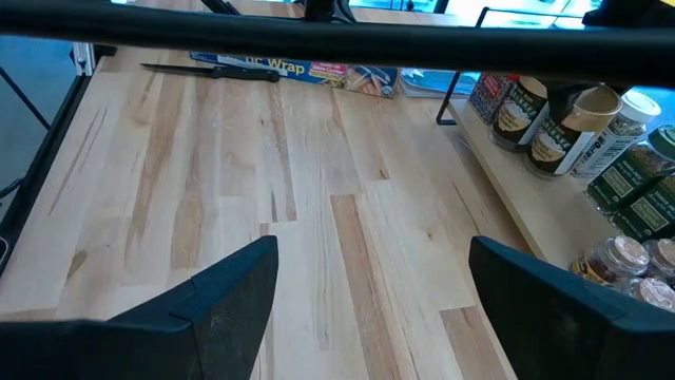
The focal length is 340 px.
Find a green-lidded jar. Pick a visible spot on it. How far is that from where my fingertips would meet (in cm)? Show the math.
Where the fingertips would meet: at (377, 250), depth ≈ 10.9 cm
Green-lidded jar: at (645, 163), depth ≈ 36.3 cm
Forward = object depth - fingertip depth = 36.3 - 10.9 = 25.4 cm
Right of the fingertips ≈ 31.4 cm
Down from the fingertips ≈ -5.0 cm
Straight-line distance = sqrt(forward^2 + right^2 + down^2) = sqrt(25.4^2 + 31.4^2 + (-5.0)^2) = 40.7 cm
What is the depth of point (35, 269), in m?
0.317
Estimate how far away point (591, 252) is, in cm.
33.4
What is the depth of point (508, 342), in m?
0.085
